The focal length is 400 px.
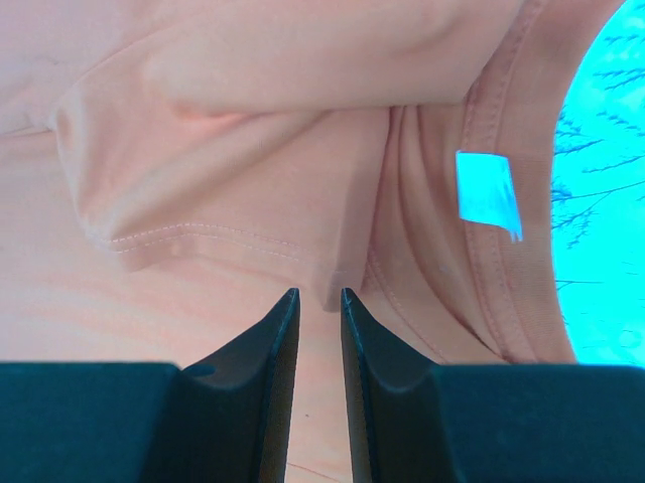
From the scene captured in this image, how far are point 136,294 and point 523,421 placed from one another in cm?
24.1

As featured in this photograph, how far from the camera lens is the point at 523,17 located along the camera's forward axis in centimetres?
12.1

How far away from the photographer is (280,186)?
0.17 metres

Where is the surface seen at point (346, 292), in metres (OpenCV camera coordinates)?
(0.008, 0.017, 0.144)

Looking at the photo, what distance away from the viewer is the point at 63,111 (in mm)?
190

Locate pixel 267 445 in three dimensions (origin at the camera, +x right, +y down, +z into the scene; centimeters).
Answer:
(-1.1, 3.9, 7.7)

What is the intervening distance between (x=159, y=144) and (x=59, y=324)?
0.590 feet

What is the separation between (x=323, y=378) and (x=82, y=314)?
0.17 meters

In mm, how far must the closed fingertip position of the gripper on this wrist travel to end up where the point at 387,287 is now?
39

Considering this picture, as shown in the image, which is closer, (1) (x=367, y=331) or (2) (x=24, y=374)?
(2) (x=24, y=374)

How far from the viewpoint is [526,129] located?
13.2cm

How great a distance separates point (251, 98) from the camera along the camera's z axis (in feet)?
0.47

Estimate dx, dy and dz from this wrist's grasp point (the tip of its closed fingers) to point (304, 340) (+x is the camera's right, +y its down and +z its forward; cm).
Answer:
(-0.8, 3.0, 5.5)

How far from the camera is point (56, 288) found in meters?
0.26

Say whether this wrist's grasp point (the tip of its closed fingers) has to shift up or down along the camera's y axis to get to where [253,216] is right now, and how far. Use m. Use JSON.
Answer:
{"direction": "up", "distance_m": 0.032}

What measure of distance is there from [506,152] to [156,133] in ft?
0.48

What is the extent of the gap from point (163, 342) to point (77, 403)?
0.757 feet

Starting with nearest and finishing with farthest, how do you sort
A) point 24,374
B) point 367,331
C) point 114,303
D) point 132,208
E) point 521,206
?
1. point 24,374
2. point 367,331
3. point 521,206
4. point 132,208
5. point 114,303

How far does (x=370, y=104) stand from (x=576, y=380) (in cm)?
11.7

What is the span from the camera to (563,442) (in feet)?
0.10

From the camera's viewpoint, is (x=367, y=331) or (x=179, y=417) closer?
(x=179, y=417)

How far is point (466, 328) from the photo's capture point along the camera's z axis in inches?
6.59

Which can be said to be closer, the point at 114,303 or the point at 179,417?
the point at 179,417

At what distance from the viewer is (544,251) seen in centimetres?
14.6

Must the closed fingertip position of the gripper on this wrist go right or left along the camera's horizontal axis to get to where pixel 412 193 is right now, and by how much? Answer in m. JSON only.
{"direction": "right", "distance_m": 0.037}

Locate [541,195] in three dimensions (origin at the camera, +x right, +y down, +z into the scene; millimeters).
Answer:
(77, -18, 138)

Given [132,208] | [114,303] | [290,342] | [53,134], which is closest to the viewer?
[290,342]
